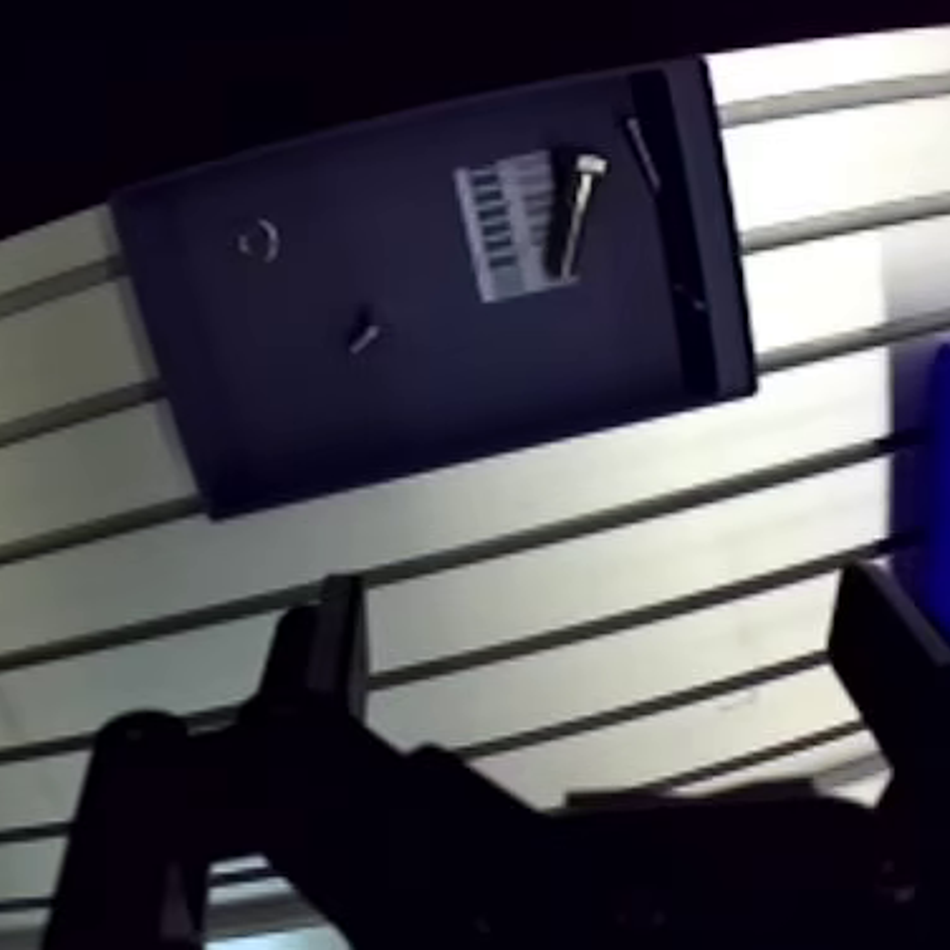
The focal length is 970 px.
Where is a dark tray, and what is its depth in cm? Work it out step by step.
Location: (306, 241)
Opposite edges: (156, 352), (730, 219)
Size in the image = √((730 − 156)² + (352 − 219)²) = 589 px
Physical size ≈ 20.7 cm
Depth = focal length × physical size / size in the image = 970 × 20.7 / 589 = 34.1 cm
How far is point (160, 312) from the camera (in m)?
0.326
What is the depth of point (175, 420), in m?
0.335
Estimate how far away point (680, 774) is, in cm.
44.9
